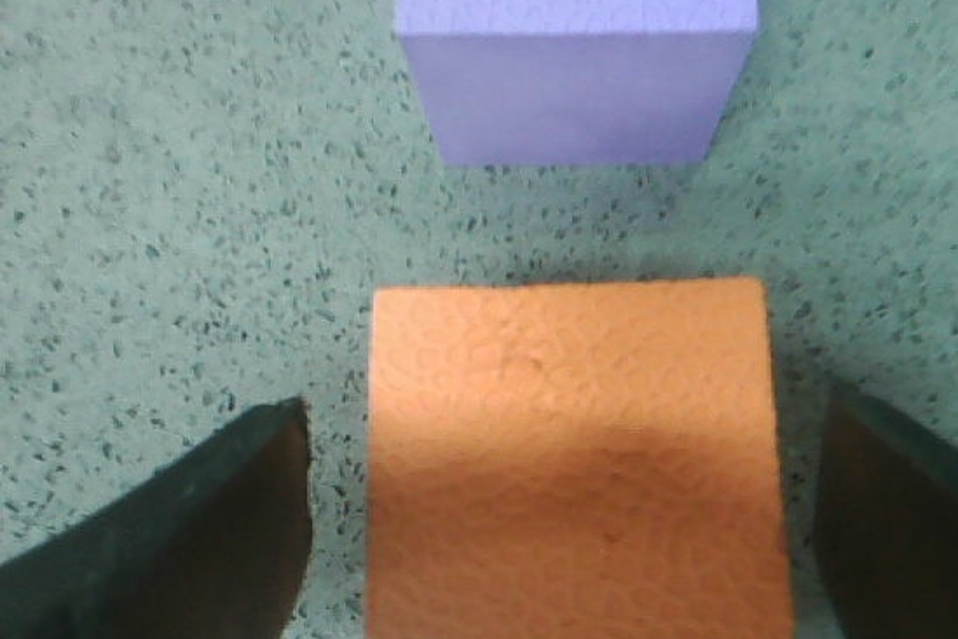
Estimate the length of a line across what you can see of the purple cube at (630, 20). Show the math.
Actual span: about 6.0 cm
Endpoints: (396, 20), (758, 20)
Span in the image = 758 - 396 = 362 px
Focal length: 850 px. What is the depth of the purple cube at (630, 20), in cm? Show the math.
Depth = focal length * actual span / span in the image = 850 * 6.0 / 362 = 14.1 cm
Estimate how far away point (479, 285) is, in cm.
19.4
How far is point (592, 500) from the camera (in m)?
0.122
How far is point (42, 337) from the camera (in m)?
0.192
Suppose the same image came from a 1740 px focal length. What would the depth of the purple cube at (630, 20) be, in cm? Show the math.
Depth = focal length * actual span / span in the image = 1740 * 6.0 / 362 = 28.8 cm
